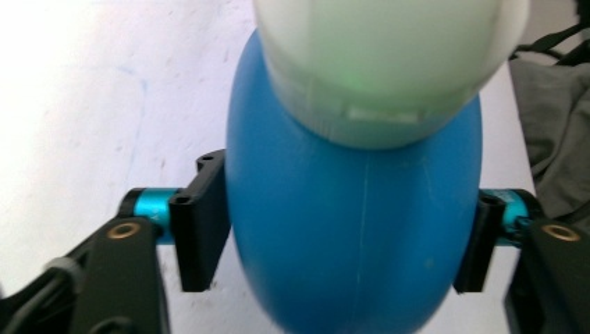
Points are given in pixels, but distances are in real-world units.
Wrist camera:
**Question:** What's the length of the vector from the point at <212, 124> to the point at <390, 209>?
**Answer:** 0.197 m.

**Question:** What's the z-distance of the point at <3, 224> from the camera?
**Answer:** 0.221 m.

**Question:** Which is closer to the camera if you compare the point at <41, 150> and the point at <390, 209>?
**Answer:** The point at <390, 209>.

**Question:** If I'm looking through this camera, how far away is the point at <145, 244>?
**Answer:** 0.065 m.

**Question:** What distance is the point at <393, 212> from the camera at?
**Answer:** 0.070 m.

